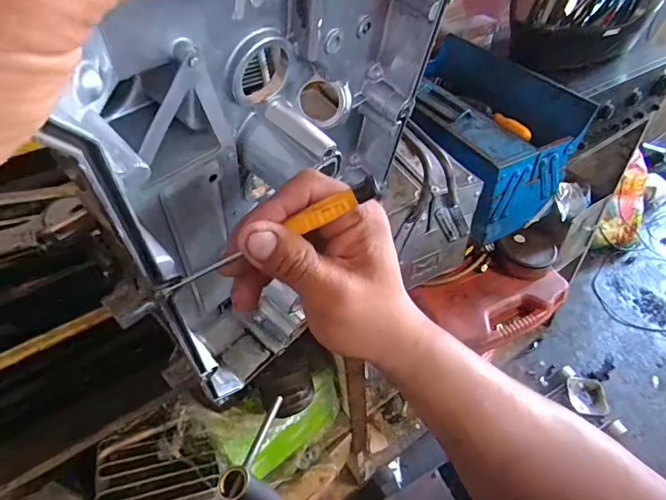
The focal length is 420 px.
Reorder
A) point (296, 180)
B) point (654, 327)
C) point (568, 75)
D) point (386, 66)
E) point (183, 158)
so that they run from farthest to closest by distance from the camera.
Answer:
1. point (654, 327)
2. point (568, 75)
3. point (386, 66)
4. point (183, 158)
5. point (296, 180)

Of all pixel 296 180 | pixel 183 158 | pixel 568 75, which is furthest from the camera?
pixel 568 75

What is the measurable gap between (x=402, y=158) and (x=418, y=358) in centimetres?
34.2

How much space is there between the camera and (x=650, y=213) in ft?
6.292

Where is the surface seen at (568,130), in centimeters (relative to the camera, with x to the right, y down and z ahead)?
(37.5, -19.0, 61.0)

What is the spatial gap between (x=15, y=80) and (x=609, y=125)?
3.239ft

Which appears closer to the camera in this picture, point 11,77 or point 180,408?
point 11,77

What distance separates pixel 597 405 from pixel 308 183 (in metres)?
1.328

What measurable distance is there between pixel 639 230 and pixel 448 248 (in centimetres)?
169.0

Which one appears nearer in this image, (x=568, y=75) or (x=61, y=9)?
(x=61, y=9)

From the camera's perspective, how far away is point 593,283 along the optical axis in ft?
5.382

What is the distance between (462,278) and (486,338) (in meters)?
0.175

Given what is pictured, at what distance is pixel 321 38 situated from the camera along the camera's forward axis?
0.244m

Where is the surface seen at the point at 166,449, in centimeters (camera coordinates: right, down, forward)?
(-27.4, 33.4, 76.8)

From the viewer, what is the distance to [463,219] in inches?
21.57

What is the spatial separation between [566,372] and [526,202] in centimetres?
98.1

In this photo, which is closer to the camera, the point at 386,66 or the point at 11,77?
the point at 11,77

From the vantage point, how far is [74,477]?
0.780m

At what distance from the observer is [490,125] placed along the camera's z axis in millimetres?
607

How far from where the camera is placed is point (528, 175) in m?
0.576

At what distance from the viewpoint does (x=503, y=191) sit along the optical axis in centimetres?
57.1

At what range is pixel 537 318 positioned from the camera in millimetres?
991

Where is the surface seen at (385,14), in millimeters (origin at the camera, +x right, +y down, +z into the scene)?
(37, -163, 275)
